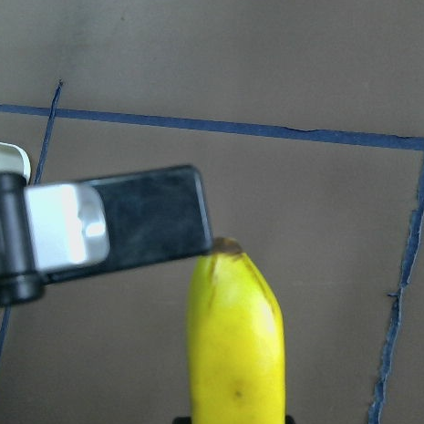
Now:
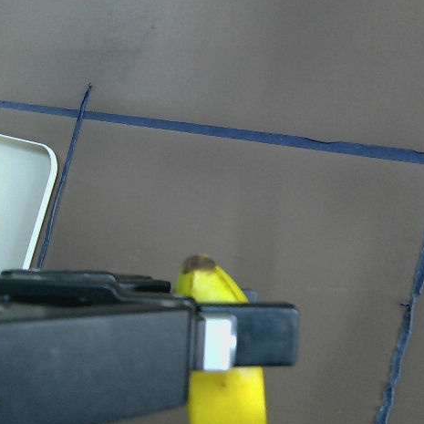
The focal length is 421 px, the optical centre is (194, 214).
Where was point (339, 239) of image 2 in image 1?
[323, 230]
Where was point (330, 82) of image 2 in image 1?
[307, 68]
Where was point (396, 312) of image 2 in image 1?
[384, 303]
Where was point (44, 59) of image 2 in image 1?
[12, 57]
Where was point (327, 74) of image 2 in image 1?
[304, 60]
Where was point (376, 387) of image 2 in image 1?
[366, 381]
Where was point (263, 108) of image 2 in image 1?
[240, 98]
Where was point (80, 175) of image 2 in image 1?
[54, 176]
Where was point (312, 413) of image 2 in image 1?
[302, 412]
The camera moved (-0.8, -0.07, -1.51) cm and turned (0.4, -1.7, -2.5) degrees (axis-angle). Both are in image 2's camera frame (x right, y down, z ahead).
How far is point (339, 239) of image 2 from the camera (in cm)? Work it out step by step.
Same point in image 1: (323, 230)
Lens distortion: small
Corrected for the turn = (323, 230) rotated by (-0.4, 1.7, 2.5) degrees = (336, 239)
Parallax in x = 336 − 339 = -3 px, too small to triangulate
Depth by eye ≈ 34.2 cm
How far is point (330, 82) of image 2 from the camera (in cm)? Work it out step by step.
Same point in image 1: (307, 68)
Lens distortion: small
Corrected for the turn = (307, 68) rotated by (-0.4, 1.7, 2.5) degrees = (326, 75)
Parallax in y = 75 − 82 = -7 px, too small to triangulate
Depth by eye ≈ 36.5 cm
